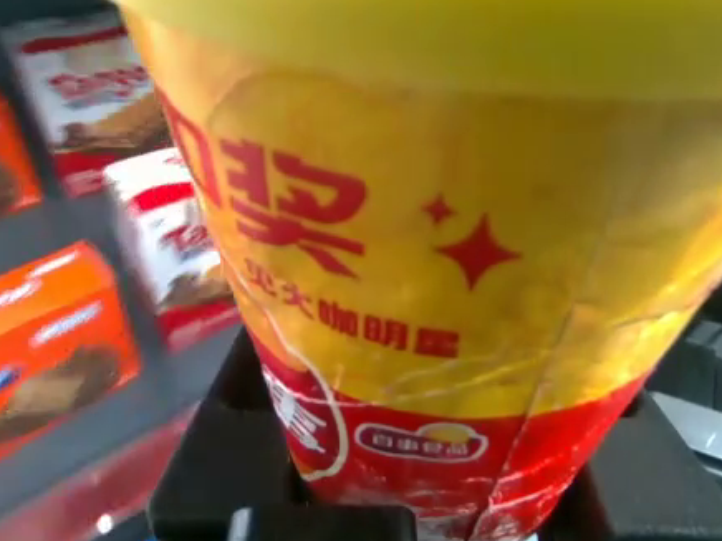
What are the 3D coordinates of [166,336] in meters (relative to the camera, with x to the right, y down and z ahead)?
(-0.130, 0.044, 0.364)

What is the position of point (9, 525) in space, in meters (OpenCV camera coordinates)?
(-0.200, 0.146, 0.308)

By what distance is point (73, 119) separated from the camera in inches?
17.03

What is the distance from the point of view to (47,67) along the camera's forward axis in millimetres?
395

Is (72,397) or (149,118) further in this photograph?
(149,118)

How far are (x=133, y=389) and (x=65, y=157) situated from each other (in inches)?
8.45

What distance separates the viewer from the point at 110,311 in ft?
1.02

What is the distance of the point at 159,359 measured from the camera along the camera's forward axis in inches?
14.84

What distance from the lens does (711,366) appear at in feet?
1.70

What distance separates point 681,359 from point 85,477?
51.9 centimetres

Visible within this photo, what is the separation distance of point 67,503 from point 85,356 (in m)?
0.09

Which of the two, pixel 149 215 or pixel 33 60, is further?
pixel 33 60

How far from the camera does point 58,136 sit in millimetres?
433

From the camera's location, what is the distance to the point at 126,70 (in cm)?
43.7

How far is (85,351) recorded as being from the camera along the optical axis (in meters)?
0.31

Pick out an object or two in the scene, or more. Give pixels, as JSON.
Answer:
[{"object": "canister", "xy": [481, 305]}]

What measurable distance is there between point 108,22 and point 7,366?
28.5cm
